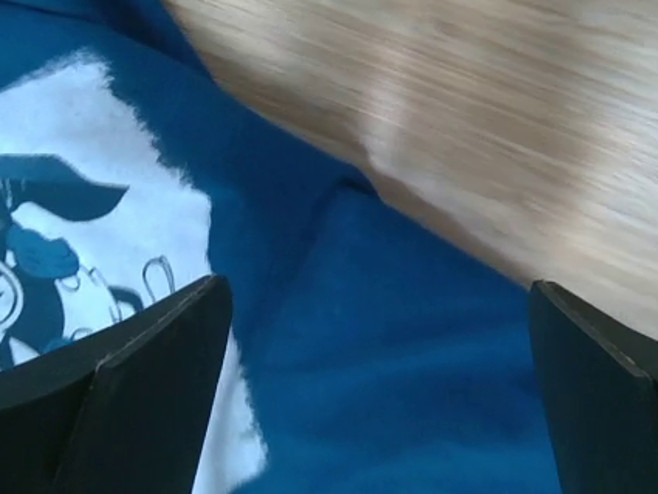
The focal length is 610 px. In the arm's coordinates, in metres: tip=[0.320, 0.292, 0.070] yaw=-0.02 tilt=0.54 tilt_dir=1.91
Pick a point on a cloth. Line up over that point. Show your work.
Cloth: pixel (76, 171)
Going straight down, the gripper lands at: (401, 240)
Error right in the image ≈ -0.086 m
Error up in the image ≈ 0.023 m
Image right, in the arm's axes = (cos(yaw), sin(yaw)) = (cos(-0.02), sin(-0.02)) = (1.000, -0.020)
Image up, in the arm's axes = (-sin(yaw), cos(yaw)) = (0.020, 1.000)
Move = error right · image right + error up · image up = -0.086 · (1.000, -0.020) + 0.023 · (0.020, 1.000) = (-0.086, 0.025) m
New position = tip + move = (0.320, 0.292) + (-0.086, 0.025) = (0.234, 0.317) m
Distance to move = √((-0.086)² + 0.025²) = 0.090 m
Lined up before moving (within 0.02 m)? 0.090 ≥ 0.02, so no
